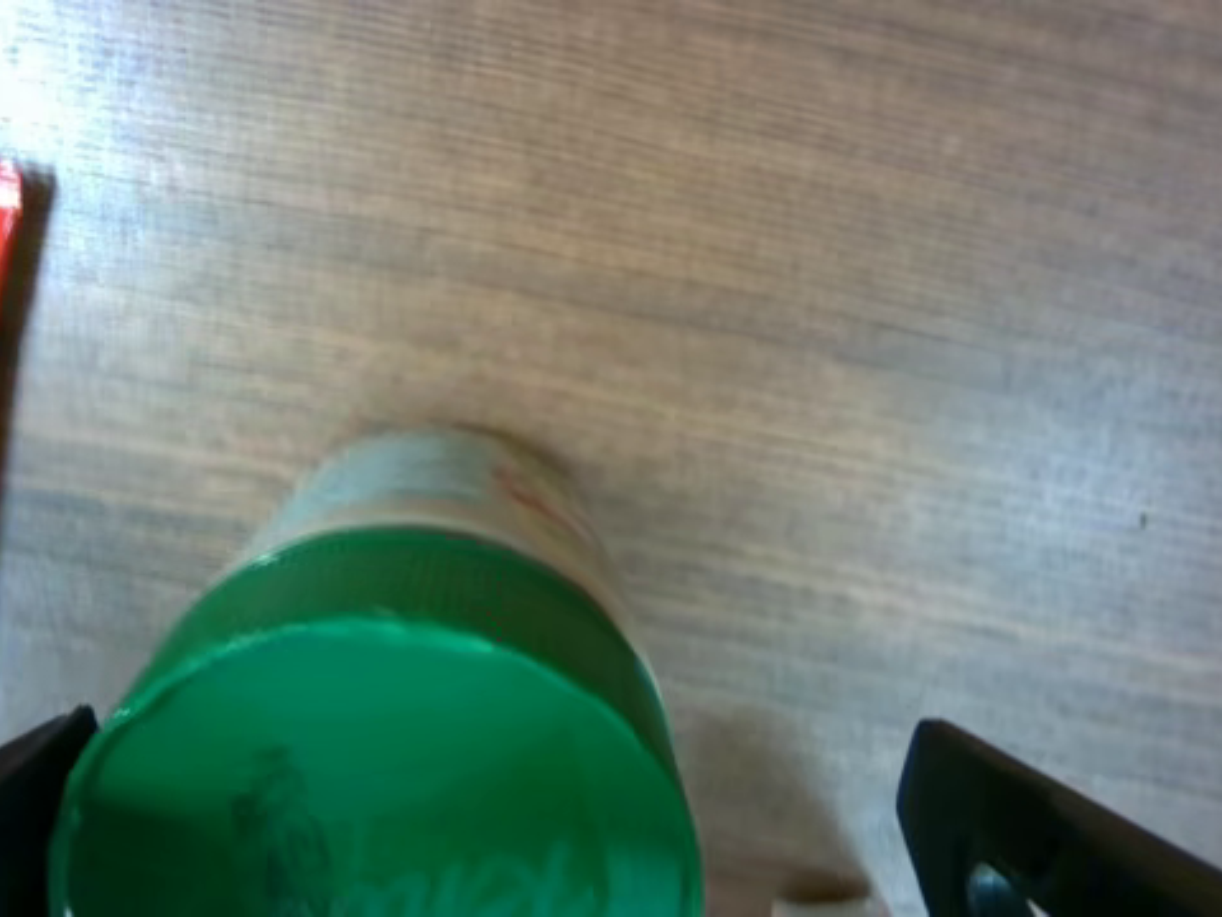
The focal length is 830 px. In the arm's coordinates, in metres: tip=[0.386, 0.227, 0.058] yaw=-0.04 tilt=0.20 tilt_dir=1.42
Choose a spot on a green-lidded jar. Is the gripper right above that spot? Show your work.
Green-lidded jar: pixel (378, 752)
Where the gripper would land: (501, 759)
Offset right in the image ≈ -0.012 m
Offset up in the image ≈ 0.015 m
Image right, in the arm's axes = (cos(yaw), sin(yaw)) = (cos(-0.04), sin(-0.04)) = (0.999, -0.040)
Image up, in the arm's axes = (-sin(yaw), cos(yaw)) = (0.040, 0.999)
Move = offset right · image right + offset up · image up = -0.012 · (0.999, -0.040) + 0.015 · (0.040, 0.999) = (-0.011, 0.015) m
Target = tip + move = (0.386, 0.227) + (-0.011, 0.015) = (0.375, 0.242) m
Distance to move = √((-0.011)² + 0.015²) = 0.019 m
Lined up (within 0.02 m)? 0.019 < 0.02, so yes
